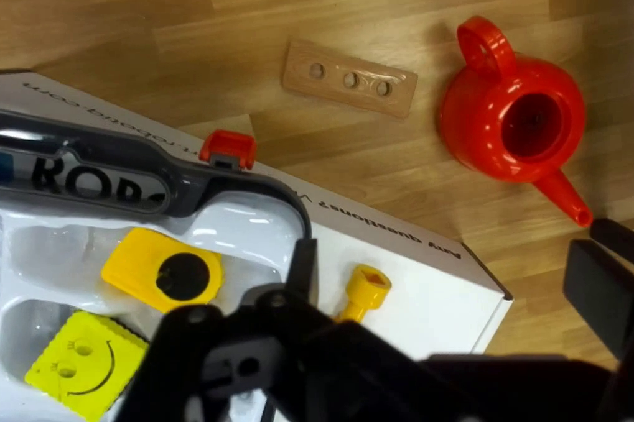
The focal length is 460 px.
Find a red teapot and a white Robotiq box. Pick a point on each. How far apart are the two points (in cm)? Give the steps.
Red teapot: at (483, 124), depth ≈ 35.8 cm
White Robotiq box: at (411, 304), depth ≈ 35.7 cm
Gap across the image ≈ 15.2 cm
Depth gap = 35.8 − 35.7 = 0.1 cm
Total distance = √(gap across the image² + depth gap²) = √(15.2² + 0.1²) = 15.2 cm
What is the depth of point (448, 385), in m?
0.078
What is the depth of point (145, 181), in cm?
27.9
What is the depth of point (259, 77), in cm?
39.3
